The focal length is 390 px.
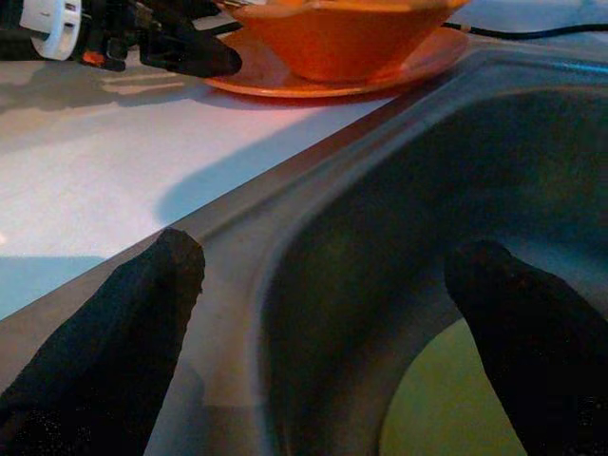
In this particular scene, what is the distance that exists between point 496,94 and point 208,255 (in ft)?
0.806

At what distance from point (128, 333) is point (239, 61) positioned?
260 mm

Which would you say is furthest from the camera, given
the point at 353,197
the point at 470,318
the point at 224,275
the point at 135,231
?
the point at 353,197

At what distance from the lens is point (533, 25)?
0.358m

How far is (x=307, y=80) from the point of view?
0.932ft

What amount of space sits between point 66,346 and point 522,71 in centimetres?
35.1

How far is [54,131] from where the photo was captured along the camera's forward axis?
26.2 centimetres

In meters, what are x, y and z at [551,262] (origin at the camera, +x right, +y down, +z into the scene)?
(0.218, 0.034, 0.328)

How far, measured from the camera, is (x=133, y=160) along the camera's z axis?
0.730ft

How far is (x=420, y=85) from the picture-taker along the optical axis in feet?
0.933

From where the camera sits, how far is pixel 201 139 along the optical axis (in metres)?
0.238

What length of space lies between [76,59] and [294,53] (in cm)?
13.6

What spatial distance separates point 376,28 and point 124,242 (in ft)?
0.595

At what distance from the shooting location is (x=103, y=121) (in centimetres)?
27.0

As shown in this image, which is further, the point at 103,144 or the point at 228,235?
the point at 103,144

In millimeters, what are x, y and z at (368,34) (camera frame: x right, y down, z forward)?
(41, -113, 228)

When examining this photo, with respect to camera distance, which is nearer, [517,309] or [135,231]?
[517,309]

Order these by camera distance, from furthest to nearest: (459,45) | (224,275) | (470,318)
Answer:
(459,45) > (224,275) > (470,318)

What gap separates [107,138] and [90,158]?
0.083 feet

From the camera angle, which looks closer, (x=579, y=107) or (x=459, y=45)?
(x=579, y=107)

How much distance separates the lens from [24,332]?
0.124 metres

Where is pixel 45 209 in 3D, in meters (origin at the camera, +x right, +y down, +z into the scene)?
(-0.126, -0.007, 0.188)

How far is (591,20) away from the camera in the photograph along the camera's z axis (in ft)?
1.092
